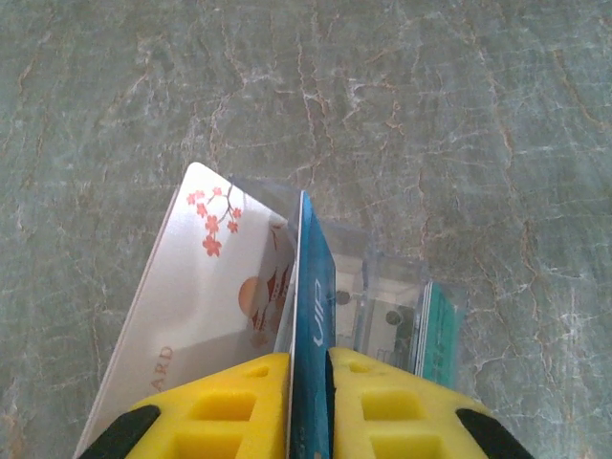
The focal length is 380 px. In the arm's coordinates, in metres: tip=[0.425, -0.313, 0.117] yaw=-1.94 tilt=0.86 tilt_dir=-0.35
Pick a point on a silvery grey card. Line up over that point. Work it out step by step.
Silvery grey card: pixel (206, 301)
Spot straight below the gripper: (306, 369)
Error right in the picture ≈ -0.027 m
Error up in the picture ≈ 0.018 m
Picture right, in the arm's axes = (cos(yaw), sin(yaw)) = (cos(-1.94), sin(-1.94)) = (-0.361, -0.933)
Picture up, in the arm's axes = (-sin(yaw), cos(yaw)) = (0.933, -0.361)
Move = error right × picture right + error up × picture up = -0.027 × (-0.361, -0.933) + 0.018 × (0.933, -0.361) = (0.027, 0.019) m
Target = tip + move = (0.425, -0.313) + (0.027, 0.019) = (0.452, -0.294) m
Distance to move = √(0.027² + 0.019²) = 0.033 m
Lined up to begin with (within 0.02 m)? 0.033 ≥ 0.02, so no
